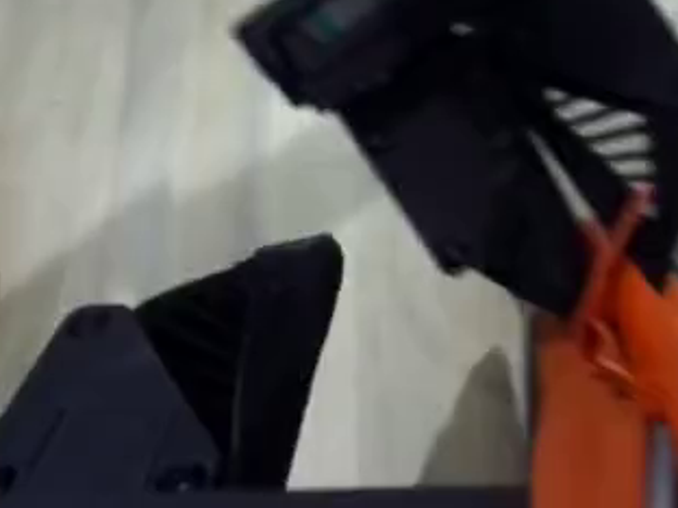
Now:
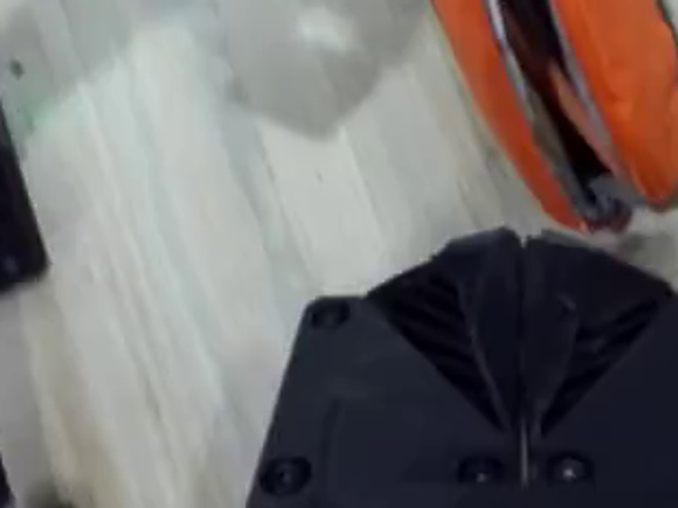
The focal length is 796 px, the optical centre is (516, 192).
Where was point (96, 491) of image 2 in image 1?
out of view
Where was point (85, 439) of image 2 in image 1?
out of view
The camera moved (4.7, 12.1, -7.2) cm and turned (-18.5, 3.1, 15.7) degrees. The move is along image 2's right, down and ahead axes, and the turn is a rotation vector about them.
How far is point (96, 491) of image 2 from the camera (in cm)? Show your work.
In image 1: out of view, so can't triangulate
Depth by eye: about 43.9 cm
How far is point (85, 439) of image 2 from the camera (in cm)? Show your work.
In image 1: out of view, so can't triangulate
Depth by eye: about 44.1 cm
